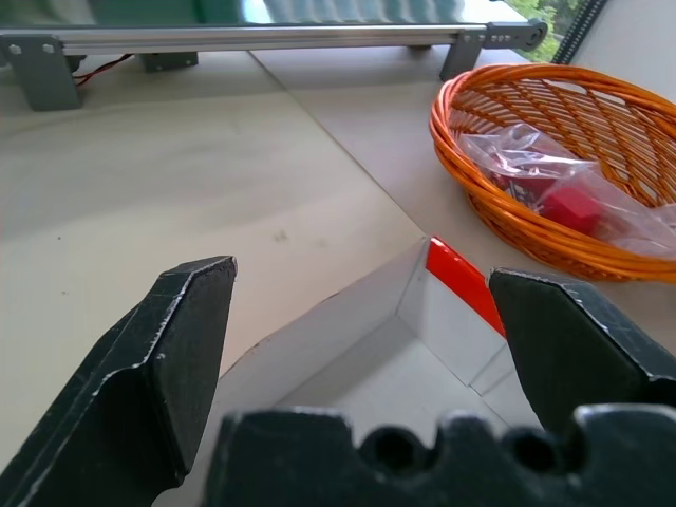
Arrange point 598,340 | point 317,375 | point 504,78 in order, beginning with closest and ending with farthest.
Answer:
point 598,340 < point 317,375 < point 504,78

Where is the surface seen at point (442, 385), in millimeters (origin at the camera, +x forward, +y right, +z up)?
(256, 65, -82)

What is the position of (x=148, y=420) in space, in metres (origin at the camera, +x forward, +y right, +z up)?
(0.061, -0.028, -0.025)

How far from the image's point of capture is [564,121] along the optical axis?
1.446ft

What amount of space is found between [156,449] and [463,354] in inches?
8.24

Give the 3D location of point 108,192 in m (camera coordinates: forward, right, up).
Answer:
(0.315, -0.172, 0.045)

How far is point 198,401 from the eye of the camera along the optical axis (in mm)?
74

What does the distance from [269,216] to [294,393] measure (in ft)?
0.474

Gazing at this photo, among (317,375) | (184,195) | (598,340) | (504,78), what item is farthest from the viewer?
(504,78)

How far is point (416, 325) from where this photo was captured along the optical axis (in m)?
0.271

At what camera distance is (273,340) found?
0.170 metres

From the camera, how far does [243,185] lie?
347 mm

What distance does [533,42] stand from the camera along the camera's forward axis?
526mm

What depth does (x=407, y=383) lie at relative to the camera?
0.833 ft

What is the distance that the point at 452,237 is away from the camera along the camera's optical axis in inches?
13.70

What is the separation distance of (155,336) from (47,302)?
0.788 feet

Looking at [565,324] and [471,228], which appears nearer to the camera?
[565,324]

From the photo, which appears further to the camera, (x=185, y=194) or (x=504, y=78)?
(x=504, y=78)

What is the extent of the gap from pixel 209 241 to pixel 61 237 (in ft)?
0.321

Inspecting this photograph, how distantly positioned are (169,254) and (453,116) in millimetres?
275

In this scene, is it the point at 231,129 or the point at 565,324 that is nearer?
the point at 565,324

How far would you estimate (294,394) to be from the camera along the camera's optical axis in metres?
0.239

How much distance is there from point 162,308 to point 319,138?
1.184ft
